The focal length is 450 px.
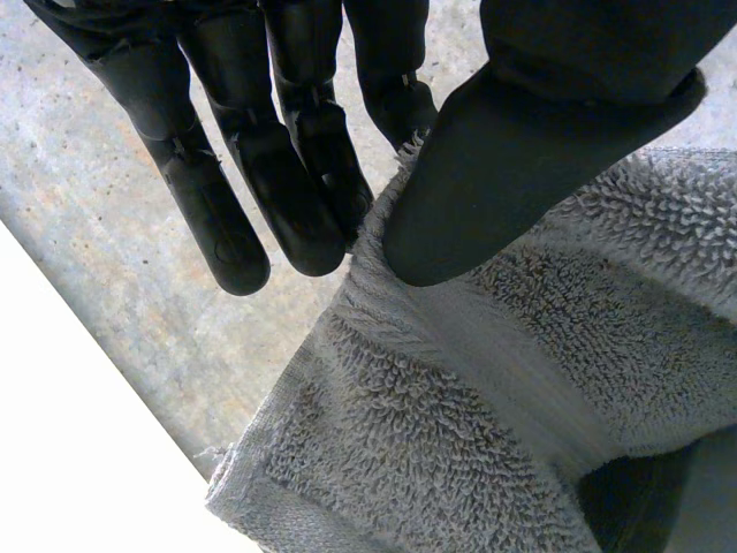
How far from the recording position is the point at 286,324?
65.0cm

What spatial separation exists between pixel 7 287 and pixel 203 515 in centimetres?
41.7

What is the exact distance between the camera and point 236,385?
25.34 inches

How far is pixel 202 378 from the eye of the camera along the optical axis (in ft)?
2.113

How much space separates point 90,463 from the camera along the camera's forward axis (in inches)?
23.13

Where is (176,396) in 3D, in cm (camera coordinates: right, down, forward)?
(-27.5, 16.6, 64.2)

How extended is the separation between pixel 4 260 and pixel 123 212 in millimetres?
174

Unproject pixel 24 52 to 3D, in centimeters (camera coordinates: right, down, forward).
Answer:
(-51.8, -34.2, 67.4)

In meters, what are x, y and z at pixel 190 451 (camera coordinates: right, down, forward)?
(-0.254, 0.242, 0.637)

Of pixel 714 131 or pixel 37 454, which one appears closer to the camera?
pixel 37 454

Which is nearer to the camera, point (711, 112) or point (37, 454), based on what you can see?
point (37, 454)

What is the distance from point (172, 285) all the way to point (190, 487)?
283mm

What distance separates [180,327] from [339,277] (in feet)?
0.787

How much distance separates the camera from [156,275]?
654mm

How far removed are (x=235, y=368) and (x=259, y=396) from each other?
0.054m

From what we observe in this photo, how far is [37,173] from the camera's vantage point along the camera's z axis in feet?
2.172

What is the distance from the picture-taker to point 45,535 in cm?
55.5

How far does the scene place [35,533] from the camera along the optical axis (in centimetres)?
55.3

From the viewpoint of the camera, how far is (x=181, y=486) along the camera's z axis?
24.04 inches

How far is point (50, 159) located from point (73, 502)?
1.580 ft
